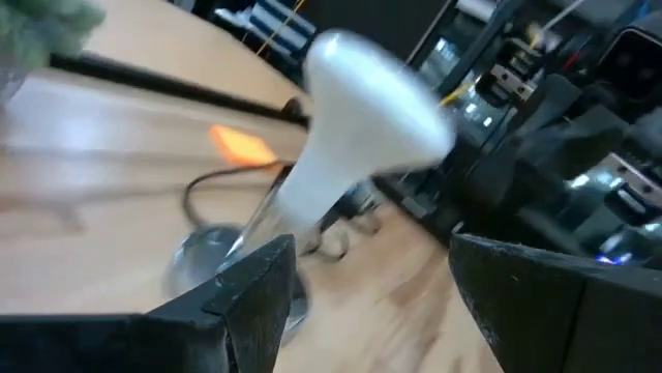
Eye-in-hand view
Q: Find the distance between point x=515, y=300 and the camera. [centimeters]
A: Around 7.3 centimeters.
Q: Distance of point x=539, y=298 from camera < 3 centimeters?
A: no
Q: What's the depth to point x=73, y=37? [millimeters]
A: Maybe 233 millimeters.
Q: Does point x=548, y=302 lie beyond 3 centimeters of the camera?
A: yes
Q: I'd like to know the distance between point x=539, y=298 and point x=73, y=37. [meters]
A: approx 0.308 meters
